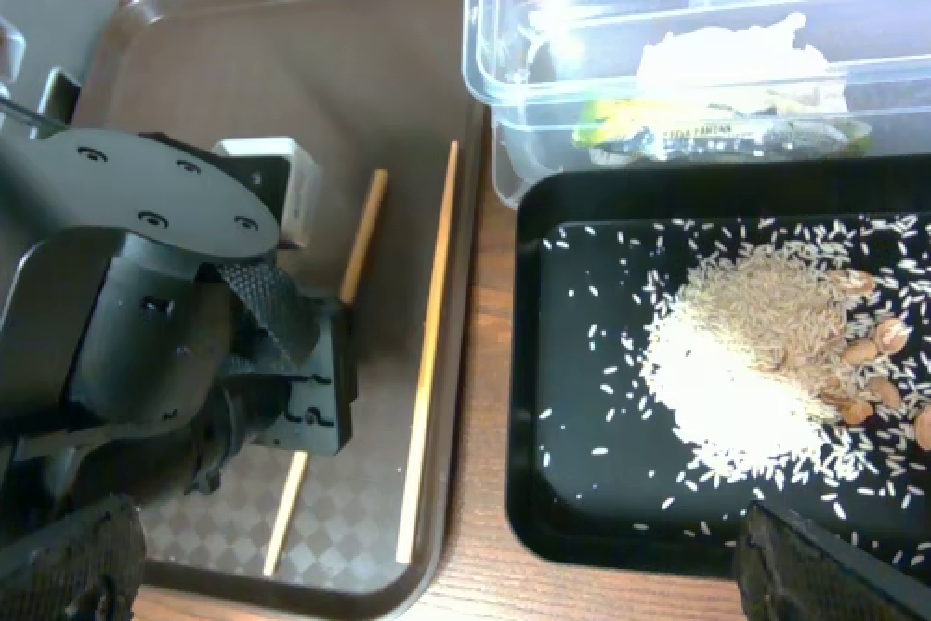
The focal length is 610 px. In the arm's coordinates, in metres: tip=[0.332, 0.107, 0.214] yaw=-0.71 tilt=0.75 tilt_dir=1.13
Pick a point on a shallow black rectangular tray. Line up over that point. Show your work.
Shallow black rectangular tray: pixel (578, 499)
Going straight down, the gripper lands at: (541, 526)
Error right in the picture ≈ 0.019 m
Error up in the picture ≈ 0.013 m
Picture right, in the arm's axes = (cos(yaw), sin(yaw)) = (cos(-0.71), sin(-0.71)) = (0.758, -0.652)
Picture up, in the arm's axes = (-sin(yaw), cos(yaw)) = (0.652, 0.758)
Move = error right × picture right + error up × picture up = 0.019 × (0.758, -0.652) + 0.013 × (0.652, 0.758) = (0.023, -0.003) m
New position = tip + move = (0.332, 0.107) + (0.023, -0.003) = (0.355, 0.104) m
Distance to move = √(0.023² + (-0.003)²) = 0.023 m
Lined up already (within 0.02 m)? 0.023 ≥ 0.02, so no
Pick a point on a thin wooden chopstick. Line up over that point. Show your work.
Thin wooden chopstick: pixel (413, 476)
Going straight down, the gripper lands at: (541, 526)
Error right in the picture ≈ -0.065 m
Error up in the picture ≈ 0.025 m
Picture right, in the arm's axes = (cos(yaw), sin(yaw)) = (cos(-0.71), sin(-0.71)) = (0.758, -0.652)
Picture up, in the arm's axes = (-sin(yaw), cos(yaw)) = (0.652, 0.758)
Move = error right × picture right + error up × picture up = -0.065 × (0.758, -0.652) + 0.025 × (0.652, 0.758) = (-0.033, 0.061) m
New position = tip + move = (0.332, 0.107) + (-0.033, 0.061) = (0.299, 0.168) m
Distance to move = √((-0.033)² + 0.061²) = 0.069 m
Lined up already (within 0.02 m)? 0.069 ≥ 0.02, so no
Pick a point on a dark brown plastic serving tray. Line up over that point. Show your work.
Dark brown plastic serving tray: pixel (327, 73)
Going straight down, the gripper lands at: (541, 526)
Error right in the picture ≈ -0.127 m
Error up in the picture ≈ 0.287 m
Picture right, in the arm's axes = (cos(yaw), sin(yaw)) = (cos(-0.71), sin(-0.71)) = (0.758, -0.652)
Picture up, in the arm's axes = (-sin(yaw), cos(yaw)) = (0.652, 0.758)
Move = error right × picture right + error up × picture up = -0.127 × (0.758, -0.652) + 0.287 × (0.652, 0.758) = (0.091, 0.300) m
New position = tip + move = (0.332, 0.107) + (0.091, 0.300) = (0.423, 0.407) m
Distance to move = √(0.091² + 0.300²) = 0.313 m
Lined up already (within 0.02 m)? 0.313 ≥ 0.02, so no
